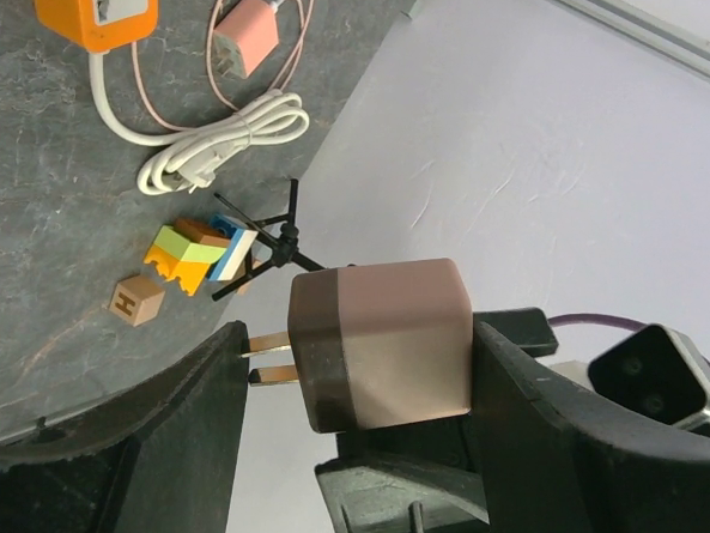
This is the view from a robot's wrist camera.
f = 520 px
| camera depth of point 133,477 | 71 mm. |
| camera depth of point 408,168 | 746 mm. |
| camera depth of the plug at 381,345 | 125 mm. |
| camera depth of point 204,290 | 624 mm. |
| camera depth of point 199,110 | 419 mm. |
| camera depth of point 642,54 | 699 mm. |
